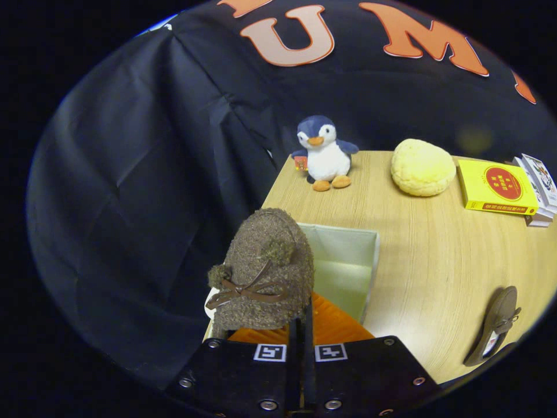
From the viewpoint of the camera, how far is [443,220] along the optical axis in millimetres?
313

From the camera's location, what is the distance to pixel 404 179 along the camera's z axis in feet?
1.181

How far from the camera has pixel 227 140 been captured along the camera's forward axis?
0.825 metres

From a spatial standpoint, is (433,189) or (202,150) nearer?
(433,189)

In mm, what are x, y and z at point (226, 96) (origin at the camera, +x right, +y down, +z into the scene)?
(-262, -602, 720)

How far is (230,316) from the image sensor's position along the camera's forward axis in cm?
9.6

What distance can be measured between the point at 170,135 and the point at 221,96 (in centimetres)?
31.4

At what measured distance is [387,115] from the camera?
0.491 m

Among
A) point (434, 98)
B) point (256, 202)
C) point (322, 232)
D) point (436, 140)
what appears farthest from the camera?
point (256, 202)

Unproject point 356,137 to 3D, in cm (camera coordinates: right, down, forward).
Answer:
(29.5, -32.4, 65.2)

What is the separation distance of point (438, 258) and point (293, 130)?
0.831 meters

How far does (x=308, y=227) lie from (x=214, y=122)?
0.768 meters

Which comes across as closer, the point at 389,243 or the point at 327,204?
the point at 389,243

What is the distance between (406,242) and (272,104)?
80.2 cm

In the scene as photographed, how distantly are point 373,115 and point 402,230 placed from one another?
18.20 inches

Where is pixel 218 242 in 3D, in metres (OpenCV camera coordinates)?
(-0.291, 0.182, 0.869)

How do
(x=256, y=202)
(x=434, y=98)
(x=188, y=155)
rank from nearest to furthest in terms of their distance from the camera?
(x=434, y=98), (x=188, y=155), (x=256, y=202)

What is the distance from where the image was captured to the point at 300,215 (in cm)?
52.3

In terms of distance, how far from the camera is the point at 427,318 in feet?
0.710

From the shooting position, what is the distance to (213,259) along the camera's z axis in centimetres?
81.9

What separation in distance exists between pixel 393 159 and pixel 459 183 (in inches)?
8.50

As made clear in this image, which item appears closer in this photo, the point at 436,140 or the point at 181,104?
the point at 436,140

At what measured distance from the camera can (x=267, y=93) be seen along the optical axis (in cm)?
69.2
